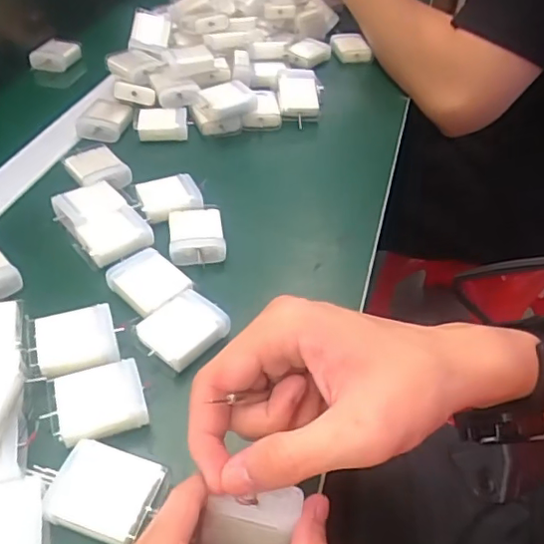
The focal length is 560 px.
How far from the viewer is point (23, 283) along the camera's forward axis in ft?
1.29

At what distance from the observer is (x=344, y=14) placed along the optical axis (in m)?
0.81

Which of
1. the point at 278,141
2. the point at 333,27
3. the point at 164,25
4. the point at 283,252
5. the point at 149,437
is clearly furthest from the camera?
the point at 333,27

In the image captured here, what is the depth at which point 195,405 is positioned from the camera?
0.24 meters

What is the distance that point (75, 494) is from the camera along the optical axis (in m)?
0.28

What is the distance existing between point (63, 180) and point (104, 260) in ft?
0.37

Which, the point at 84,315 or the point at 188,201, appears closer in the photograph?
the point at 84,315

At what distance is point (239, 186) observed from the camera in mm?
498

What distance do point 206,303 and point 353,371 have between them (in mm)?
159

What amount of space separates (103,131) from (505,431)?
443 millimetres

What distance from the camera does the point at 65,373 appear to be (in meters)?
0.33

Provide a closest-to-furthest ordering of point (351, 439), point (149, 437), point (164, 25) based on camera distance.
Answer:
point (351, 439) → point (149, 437) → point (164, 25)

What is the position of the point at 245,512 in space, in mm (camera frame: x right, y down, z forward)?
(-11, 102, 236)

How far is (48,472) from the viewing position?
286mm

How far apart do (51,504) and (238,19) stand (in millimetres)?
577

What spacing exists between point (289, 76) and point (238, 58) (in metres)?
0.07

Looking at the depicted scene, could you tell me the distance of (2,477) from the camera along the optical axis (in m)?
0.28

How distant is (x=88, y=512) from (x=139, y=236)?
208 millimetres

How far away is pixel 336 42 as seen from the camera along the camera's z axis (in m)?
0.72

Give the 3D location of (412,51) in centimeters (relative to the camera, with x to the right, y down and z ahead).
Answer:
(15.9, -25.0, 63.1)

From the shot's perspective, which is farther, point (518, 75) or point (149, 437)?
point (518, 75)

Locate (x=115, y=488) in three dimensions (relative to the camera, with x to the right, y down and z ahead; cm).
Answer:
(-7.9, 10.9, 28.0)
